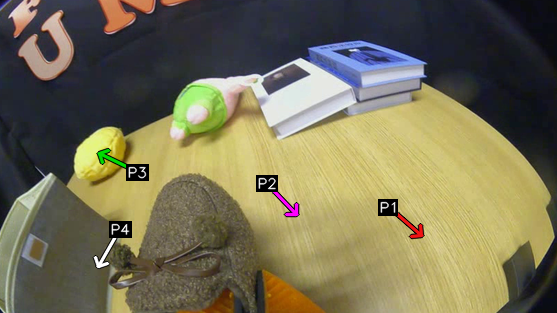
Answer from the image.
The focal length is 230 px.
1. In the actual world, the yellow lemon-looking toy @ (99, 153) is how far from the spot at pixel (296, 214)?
About 48.4cm
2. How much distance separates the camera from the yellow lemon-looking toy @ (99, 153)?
About 42.2cm
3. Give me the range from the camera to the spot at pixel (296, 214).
About 27.8cm
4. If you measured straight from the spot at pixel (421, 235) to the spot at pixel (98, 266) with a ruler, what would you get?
About 44.3cm
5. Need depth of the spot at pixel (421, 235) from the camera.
About 21.1cm
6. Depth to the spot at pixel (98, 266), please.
About 21.6cm
